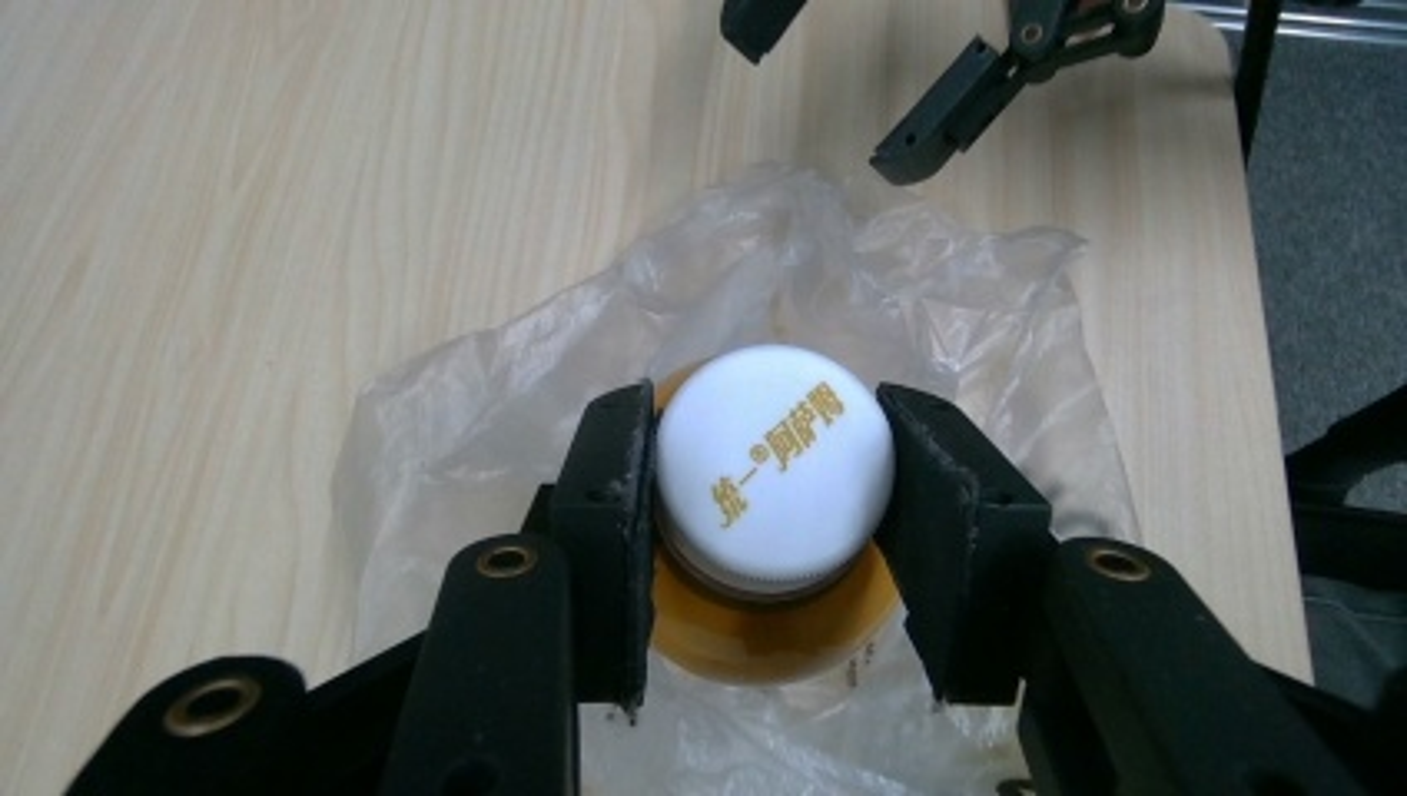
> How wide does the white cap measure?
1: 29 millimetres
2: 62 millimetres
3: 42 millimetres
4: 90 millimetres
1
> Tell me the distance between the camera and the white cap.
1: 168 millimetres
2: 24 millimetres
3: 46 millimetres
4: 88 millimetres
4
